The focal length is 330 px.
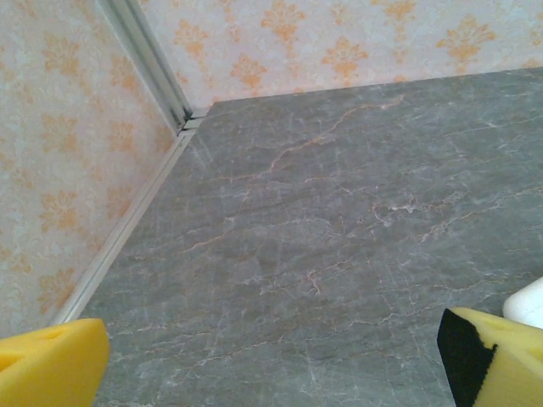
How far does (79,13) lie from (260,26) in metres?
0.230

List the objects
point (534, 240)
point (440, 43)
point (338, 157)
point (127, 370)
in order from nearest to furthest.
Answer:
1. point (534, 240)
2. point (127, 370)
3. point (338, 157)
4. point (440, 43)

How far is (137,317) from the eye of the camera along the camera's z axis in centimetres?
30.5

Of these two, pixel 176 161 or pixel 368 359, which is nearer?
pixel 368 359

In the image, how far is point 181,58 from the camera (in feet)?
1.691

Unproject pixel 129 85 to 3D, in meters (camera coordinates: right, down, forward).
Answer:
(-0.207, -0.178, 0.496)

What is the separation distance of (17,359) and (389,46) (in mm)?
467

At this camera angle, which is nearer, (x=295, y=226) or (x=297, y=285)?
(x=297, y=285)

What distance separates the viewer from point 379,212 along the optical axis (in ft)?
1.001

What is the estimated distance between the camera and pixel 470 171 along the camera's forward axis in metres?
0.307

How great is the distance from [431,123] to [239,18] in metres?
0.283

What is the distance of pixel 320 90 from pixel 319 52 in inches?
2.07

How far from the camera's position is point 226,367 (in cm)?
25.1

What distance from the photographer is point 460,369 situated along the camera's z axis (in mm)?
85

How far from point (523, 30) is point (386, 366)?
39.2 centimetres

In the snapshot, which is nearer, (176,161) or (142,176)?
(176,161)

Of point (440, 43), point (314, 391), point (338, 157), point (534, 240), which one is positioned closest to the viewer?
point (314, 391)

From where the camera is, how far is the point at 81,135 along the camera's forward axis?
0.425 metres

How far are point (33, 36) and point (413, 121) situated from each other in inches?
17.17

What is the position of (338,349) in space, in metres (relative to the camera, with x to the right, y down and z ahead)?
(0.050, 0.104, 0.236)

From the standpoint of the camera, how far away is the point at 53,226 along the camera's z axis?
15.51 inches

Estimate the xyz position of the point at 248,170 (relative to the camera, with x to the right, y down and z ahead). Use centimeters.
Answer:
(-2.3, -4.1, 40.2)

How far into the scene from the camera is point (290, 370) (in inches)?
9.32
